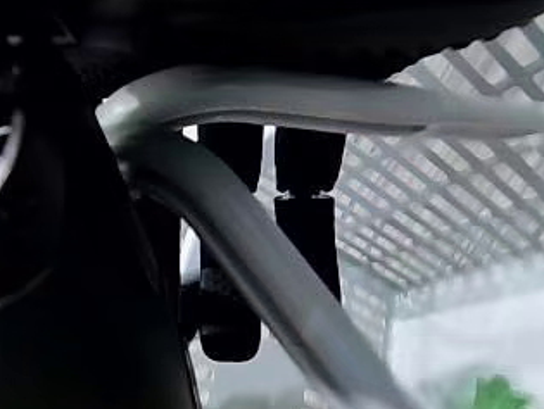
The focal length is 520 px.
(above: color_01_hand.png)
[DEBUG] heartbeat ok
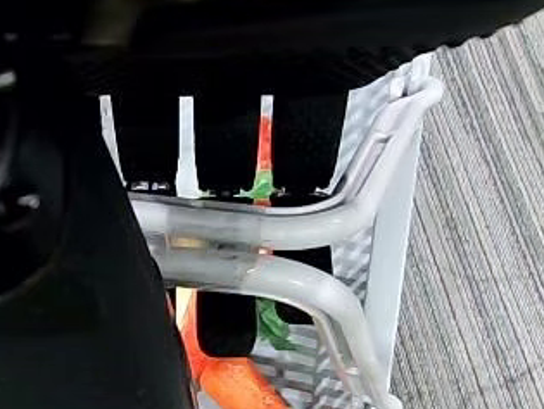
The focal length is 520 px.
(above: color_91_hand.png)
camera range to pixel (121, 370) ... 6.5 cm
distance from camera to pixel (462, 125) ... 79.1 cm
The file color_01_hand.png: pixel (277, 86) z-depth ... 7.4 cm
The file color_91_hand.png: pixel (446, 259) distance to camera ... 70.1 cm
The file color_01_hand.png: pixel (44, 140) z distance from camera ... 5.3 cm
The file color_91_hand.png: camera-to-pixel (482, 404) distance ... 63.1 cm
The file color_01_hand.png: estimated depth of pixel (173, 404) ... 7.6 cm
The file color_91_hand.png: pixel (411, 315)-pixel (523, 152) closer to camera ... Pixel (411, 315)
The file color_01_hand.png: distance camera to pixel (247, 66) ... 6.9 cm
